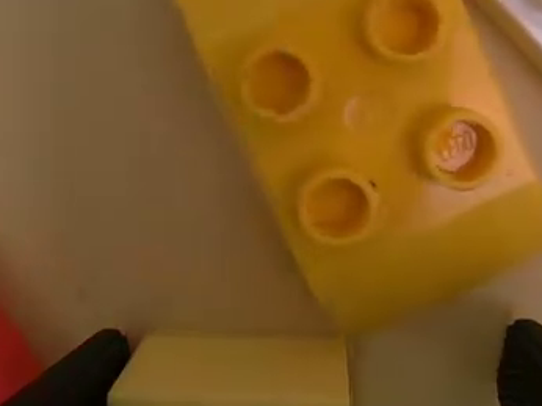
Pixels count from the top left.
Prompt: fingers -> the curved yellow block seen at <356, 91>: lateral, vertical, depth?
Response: Right: 0.5 cm; up: 4.4 cm; forward: 0.2 cm.

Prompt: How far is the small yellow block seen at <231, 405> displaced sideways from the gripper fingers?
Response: Left: 1.2 cm.

